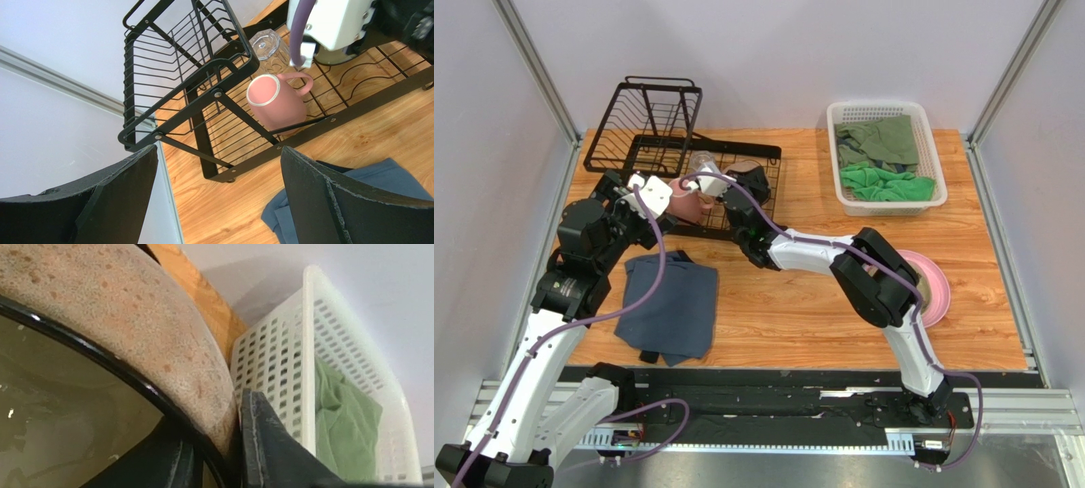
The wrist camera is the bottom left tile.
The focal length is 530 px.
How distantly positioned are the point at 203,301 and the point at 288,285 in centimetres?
8.5

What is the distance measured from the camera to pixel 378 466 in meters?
0.590

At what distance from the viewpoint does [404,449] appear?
58.8 cm

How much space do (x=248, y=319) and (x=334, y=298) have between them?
9.6cm

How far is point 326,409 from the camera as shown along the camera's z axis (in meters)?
0.508

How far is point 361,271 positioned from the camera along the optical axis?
495mm

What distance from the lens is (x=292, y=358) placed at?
0.426 metres

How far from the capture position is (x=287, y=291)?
1.718 ft

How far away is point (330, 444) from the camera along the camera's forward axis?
51.7 cm

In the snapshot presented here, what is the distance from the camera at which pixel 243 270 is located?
50.8 centimetres

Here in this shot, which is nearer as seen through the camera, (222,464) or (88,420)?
(222,464)

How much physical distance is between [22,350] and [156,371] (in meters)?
0.093

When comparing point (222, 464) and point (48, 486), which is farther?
point (48, 486)

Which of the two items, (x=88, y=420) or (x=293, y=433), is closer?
(x=88, y=420)

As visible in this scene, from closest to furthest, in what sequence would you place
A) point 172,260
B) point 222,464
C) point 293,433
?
point 222,464 < point 293,433 < point 172,260

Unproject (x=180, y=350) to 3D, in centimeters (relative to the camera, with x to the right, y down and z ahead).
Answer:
(-0.7, -0.3, 10.6)

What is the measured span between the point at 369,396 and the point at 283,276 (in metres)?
0.195

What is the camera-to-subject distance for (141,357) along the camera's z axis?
9.7cm

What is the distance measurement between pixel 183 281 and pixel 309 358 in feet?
0.488

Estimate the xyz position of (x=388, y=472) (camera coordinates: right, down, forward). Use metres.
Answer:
(0.187, 0.116, 0.580)

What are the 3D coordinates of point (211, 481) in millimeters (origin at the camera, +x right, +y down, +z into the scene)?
(-1, 24, 113)

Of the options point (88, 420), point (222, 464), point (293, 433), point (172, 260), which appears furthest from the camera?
point (172, 260)

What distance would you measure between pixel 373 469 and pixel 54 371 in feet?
1.495
